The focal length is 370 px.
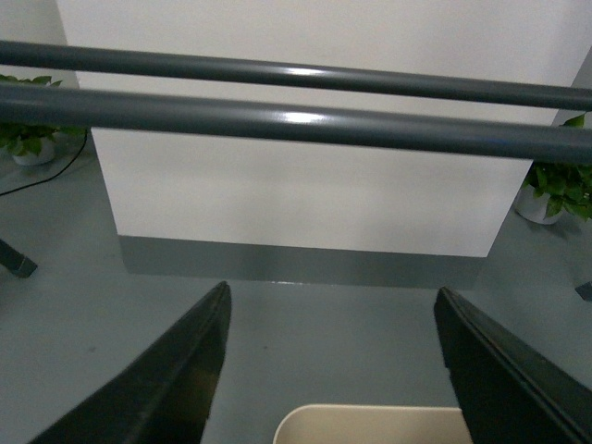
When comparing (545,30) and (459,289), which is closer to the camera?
(545,30)

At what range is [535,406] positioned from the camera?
0.064m

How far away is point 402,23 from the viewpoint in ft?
1.943

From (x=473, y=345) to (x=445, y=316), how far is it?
0.013m

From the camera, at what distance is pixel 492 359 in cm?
7.4

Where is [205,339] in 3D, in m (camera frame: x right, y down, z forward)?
(-0.019, 0.024, 0.079)

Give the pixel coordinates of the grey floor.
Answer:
(306, 315)

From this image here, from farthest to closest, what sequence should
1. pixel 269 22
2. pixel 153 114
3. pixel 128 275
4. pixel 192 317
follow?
pixel 128 275 → pixel 269 22 → pixel 153 114 → pixel 192 317

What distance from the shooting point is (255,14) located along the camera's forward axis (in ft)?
1.900

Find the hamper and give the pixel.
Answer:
[370, 425]

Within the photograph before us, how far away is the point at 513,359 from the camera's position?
0.231ft

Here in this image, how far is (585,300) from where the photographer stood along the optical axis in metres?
0.971

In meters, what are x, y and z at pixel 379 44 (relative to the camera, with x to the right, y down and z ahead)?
(0.139, -0.305, 0.610)

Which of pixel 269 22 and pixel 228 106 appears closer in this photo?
pixel 228 106

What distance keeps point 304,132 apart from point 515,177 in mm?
695

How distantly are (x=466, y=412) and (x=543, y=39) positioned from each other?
0.738m

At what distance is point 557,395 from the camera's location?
63 millimetres

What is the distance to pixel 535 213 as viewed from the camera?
127.3cm

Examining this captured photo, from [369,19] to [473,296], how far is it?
71.3 centimetres
